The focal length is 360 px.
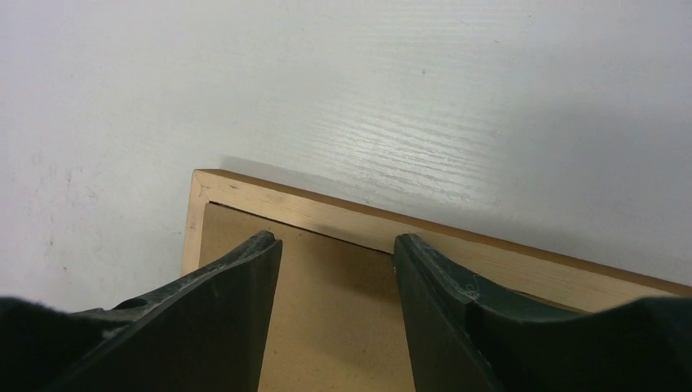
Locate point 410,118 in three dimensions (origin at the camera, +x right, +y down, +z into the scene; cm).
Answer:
(3.1, -3.6, 16.5)

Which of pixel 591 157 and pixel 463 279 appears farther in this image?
pixel 591 157

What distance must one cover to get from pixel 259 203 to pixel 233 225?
2.0 cm

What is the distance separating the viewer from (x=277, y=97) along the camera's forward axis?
19.3 cm

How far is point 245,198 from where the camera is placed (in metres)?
0.181

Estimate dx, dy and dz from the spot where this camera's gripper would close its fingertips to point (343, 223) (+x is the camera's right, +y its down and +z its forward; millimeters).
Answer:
(3, -6, 12)

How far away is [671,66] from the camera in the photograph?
0.416 ft

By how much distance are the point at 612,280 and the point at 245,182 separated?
16.0 centimetres

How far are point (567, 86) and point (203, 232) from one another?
18.4 cm

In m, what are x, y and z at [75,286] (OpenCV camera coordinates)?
(-0.215, 0.073, 0.280)

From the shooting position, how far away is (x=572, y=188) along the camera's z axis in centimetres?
14.1

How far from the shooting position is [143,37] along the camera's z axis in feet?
0.756

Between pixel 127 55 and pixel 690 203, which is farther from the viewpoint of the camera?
pixel 127 55

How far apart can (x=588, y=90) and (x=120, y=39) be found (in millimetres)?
277

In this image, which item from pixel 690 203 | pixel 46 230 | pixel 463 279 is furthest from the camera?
pixel 46 230

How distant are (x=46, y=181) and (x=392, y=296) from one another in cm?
29.8

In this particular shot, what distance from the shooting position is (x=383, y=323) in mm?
165

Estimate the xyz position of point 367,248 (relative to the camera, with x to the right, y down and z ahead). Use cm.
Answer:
(1.1, 2.4, 16.1)

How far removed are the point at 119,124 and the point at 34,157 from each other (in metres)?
0.111

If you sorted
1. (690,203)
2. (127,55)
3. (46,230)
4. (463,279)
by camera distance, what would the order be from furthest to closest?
1. (46,230)
2. (127,55)
3. (690,203)
4. (463,279)

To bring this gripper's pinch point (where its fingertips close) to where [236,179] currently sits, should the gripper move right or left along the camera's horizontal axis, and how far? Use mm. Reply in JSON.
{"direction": "left", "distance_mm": 52}

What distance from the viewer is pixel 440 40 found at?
157 millimetres

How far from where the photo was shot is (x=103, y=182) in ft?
0.843

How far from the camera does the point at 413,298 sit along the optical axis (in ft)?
0.386

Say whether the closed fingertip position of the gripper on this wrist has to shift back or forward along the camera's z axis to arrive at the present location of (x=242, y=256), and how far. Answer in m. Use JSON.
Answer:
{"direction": "back", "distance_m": 0.039}

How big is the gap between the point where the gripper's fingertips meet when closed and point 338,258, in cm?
2.2
